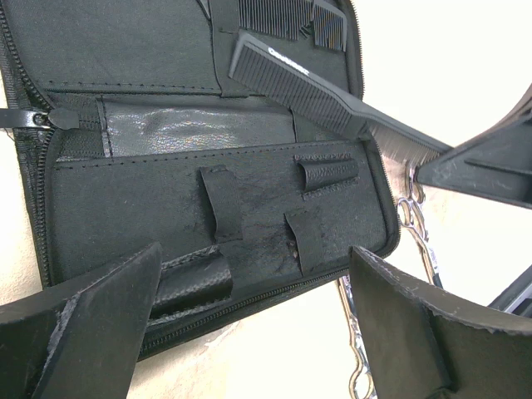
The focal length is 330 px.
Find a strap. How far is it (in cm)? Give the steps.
Position in the image: (219, 180)
Endpoints: (216, 166), (232, 239)
Size in the image = sqrt((232 - 216)**2 + (239 - 166)**2) = 75 px
Real size ~ 4.0 cm
Depth = focal length * real size / size in the image = 330 * 4.0 / 75 = 17.6 cm
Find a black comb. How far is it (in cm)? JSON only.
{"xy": [263, 70], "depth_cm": 20.0}
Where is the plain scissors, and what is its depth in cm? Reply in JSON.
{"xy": [411, 204], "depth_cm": 29.2}
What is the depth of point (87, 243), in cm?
13.7
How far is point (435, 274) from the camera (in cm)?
30.0
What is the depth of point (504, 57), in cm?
47.6
